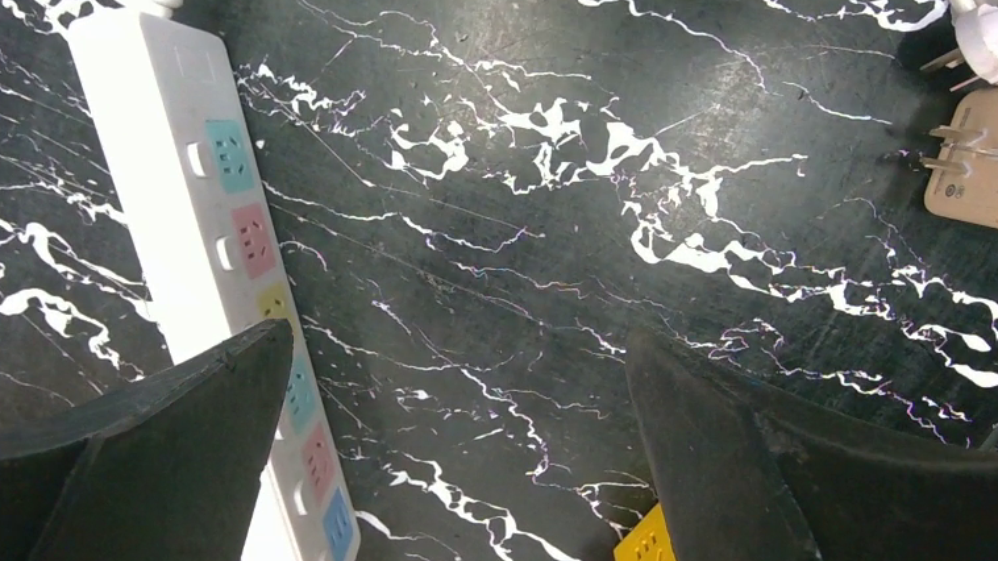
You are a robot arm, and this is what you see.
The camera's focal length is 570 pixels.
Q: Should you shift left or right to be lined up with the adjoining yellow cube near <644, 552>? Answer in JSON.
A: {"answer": "right"}
